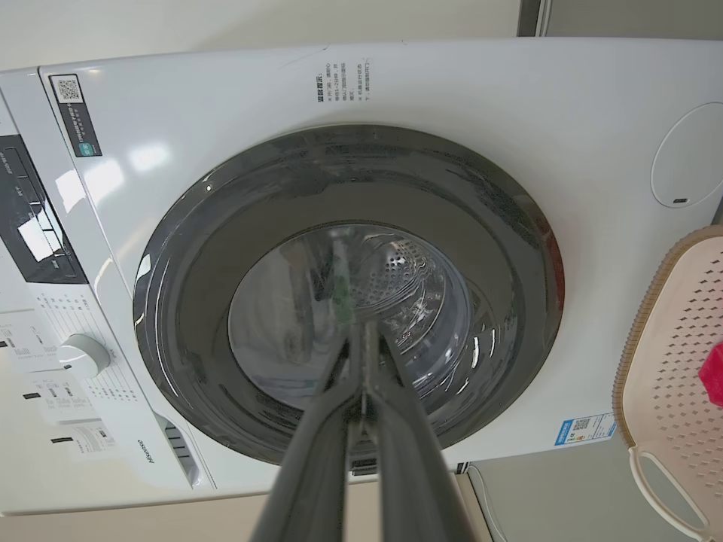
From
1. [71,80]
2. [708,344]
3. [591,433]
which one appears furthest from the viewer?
[591,433]

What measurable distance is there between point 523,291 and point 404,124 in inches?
8.87

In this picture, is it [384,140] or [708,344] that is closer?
[384,140]

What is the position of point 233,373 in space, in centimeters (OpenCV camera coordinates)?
(-15.9, 12.8, 45.2)

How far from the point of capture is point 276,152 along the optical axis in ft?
0.993

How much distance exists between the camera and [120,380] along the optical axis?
1.511 ft

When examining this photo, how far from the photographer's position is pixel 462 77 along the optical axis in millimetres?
310

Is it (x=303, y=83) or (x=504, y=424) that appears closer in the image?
(x=303, y=83)

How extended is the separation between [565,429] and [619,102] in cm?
49.8

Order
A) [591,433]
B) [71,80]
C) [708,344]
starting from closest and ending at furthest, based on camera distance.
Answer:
[71,80] < [708,344] < [591,433]

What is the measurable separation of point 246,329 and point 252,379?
72 millimetres

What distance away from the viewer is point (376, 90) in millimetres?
309

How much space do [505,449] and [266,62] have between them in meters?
0.637

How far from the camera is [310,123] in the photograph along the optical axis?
1.049 ft

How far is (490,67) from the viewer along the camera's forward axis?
0.307 meters

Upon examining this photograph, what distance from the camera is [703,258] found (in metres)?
0.365

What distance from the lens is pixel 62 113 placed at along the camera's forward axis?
0.300 metres

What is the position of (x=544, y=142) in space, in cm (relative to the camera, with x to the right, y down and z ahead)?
(17.2, -12.1, 34.5)

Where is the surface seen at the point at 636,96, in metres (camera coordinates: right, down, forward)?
(0.254, -0.161, 0.332)

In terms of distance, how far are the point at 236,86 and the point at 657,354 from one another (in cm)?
53.5

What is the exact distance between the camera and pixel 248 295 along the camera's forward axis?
433 mm

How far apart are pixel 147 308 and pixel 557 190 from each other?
43.5 centimetres

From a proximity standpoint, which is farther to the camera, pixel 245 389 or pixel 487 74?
pixel 245 389
